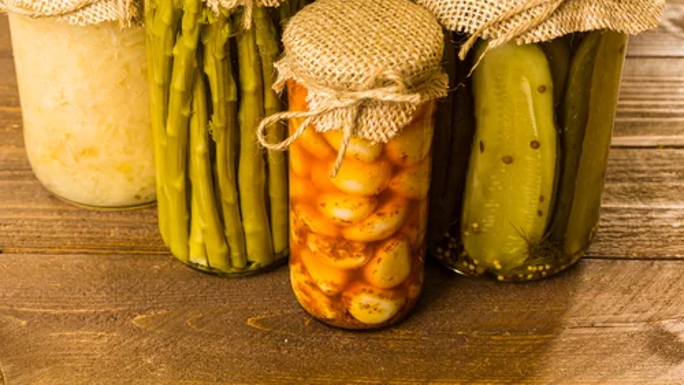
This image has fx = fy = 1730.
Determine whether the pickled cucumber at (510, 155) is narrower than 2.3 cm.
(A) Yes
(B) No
(B)

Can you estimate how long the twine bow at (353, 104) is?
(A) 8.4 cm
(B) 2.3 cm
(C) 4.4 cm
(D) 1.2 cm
(A)

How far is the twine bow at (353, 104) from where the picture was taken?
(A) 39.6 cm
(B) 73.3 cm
(B)

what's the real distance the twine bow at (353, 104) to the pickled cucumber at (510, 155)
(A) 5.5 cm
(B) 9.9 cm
(B)

